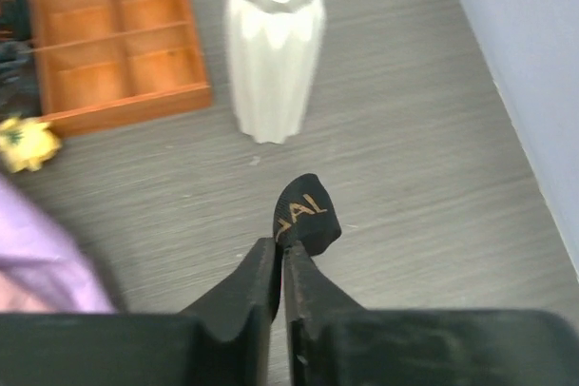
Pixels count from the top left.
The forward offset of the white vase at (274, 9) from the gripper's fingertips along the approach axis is 7.8 inches.
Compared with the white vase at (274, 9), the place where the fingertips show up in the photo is lower.
